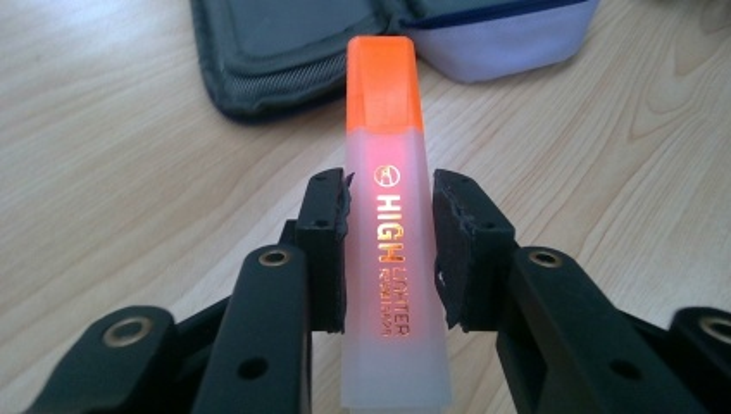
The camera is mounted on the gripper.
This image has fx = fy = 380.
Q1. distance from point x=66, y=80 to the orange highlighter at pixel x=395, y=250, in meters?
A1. about 0.207 m

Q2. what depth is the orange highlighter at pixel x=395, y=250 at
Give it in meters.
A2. about 0.096 m

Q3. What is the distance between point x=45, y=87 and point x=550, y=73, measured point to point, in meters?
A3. about 0.279 m

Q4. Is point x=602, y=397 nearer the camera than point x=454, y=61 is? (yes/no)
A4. yes

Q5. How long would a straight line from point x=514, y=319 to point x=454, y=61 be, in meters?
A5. about 0.167 m

